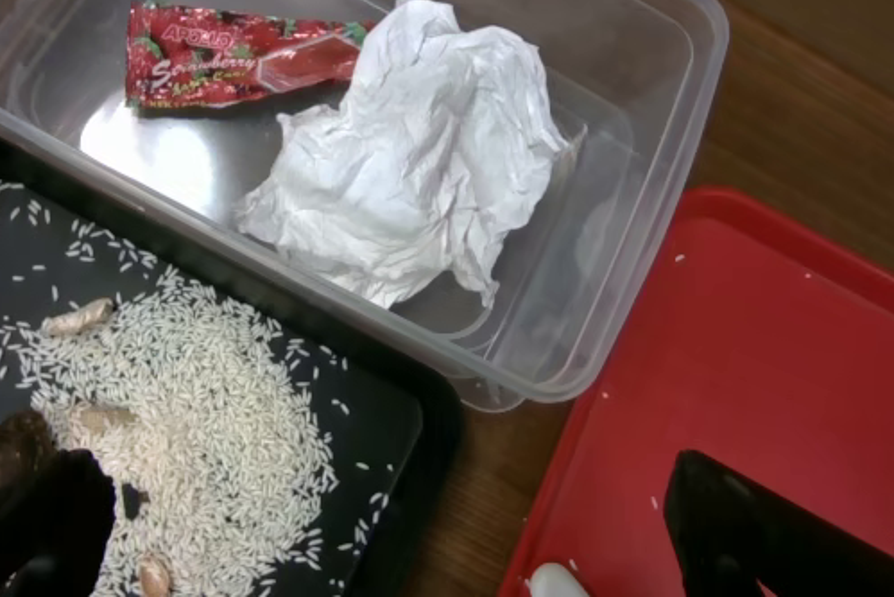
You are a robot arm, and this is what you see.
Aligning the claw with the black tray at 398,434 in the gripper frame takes 0.2 in to the right and 4.9 in down.
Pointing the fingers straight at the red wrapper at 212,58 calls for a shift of 3.6 in to the left and 1.6 in up.
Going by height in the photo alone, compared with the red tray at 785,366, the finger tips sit lower.
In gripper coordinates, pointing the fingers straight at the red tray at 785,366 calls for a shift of 8.7 in to the right and 4.5 in down.
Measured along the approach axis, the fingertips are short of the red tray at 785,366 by 7.7 in.
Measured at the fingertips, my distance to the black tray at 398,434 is 7.7 in.
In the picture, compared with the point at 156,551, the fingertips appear higher.
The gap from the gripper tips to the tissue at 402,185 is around 7.3 in.
